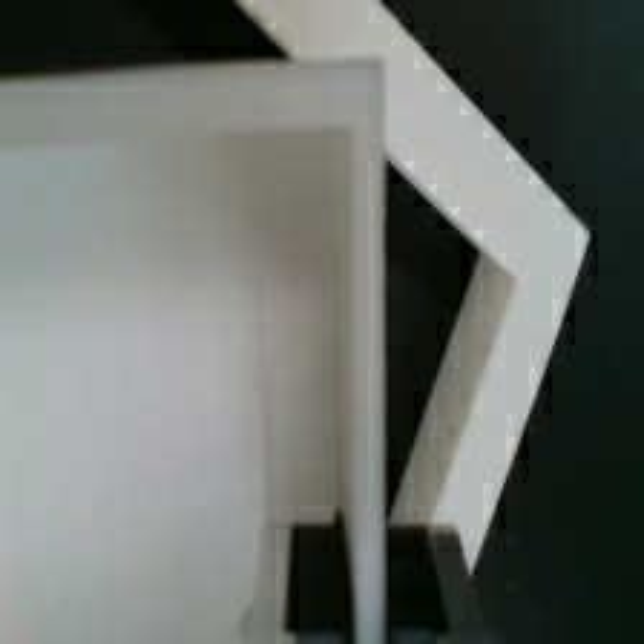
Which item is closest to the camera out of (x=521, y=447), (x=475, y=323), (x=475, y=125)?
(x=475, y=125)

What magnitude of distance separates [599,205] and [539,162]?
29mm

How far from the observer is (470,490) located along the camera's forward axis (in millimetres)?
169

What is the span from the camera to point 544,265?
0.161 meters

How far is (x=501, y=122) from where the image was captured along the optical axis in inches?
7.07

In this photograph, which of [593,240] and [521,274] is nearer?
[521,274]

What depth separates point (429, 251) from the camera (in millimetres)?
184

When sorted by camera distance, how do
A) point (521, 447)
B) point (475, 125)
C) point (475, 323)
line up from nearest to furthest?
1. point (475, 125)
2. point (475, 323)
3. point (521, 447)

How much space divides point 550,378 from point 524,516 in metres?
0.037

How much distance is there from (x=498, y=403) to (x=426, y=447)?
0.032m

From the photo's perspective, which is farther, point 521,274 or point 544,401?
point 544,401

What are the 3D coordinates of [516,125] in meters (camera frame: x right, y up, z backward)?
(0.075, 0.043, -0.180)

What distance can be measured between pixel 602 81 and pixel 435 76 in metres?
0.081

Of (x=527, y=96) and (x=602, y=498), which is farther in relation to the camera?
(x=602, y=498)

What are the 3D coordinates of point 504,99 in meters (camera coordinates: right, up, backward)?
(0.069, 0.048, -0.178)

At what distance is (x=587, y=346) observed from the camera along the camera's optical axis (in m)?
0.196

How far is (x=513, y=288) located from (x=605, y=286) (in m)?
0.061

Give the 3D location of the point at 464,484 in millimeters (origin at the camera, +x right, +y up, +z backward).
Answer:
(51, -35, -169)

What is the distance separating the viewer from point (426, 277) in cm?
18.5

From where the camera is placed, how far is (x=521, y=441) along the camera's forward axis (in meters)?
0.200

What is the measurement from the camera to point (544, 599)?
21.3 cm

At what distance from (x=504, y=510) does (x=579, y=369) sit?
47mm

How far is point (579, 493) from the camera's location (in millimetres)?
206
